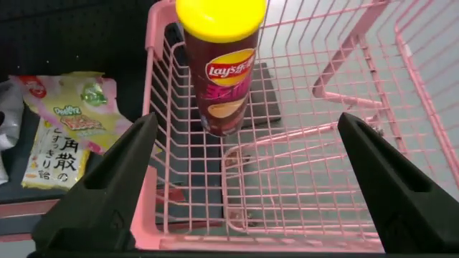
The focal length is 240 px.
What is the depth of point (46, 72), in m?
0.554
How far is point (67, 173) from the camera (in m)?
0.467
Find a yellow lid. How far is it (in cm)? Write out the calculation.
Position in the image: (220, 21)
Edge pixels: (181, 21), (261, 21)
Apparent span = 261 − 181 = 80 px
True span ≈ 6.2 cm
Depth = focal length × true span ÷ apparent span = 240 × 6.2 ÷ 80 = 18.6 cm
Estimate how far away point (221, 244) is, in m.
0.203
